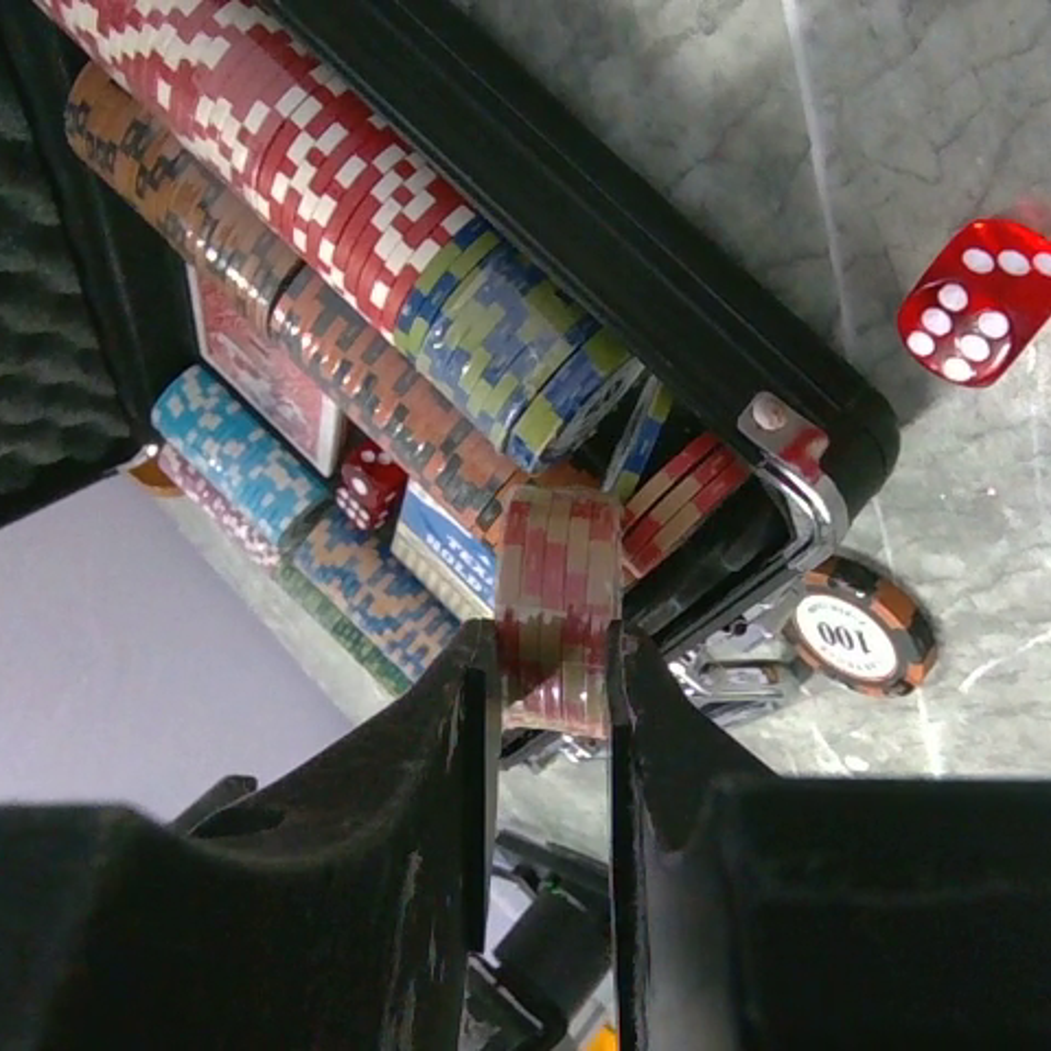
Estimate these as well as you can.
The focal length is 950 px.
The estimated width of the red die at (986, 301) is 23 mm.
Seen from the camera, the red die at (986, 301) lies at a depth of 130 mm.
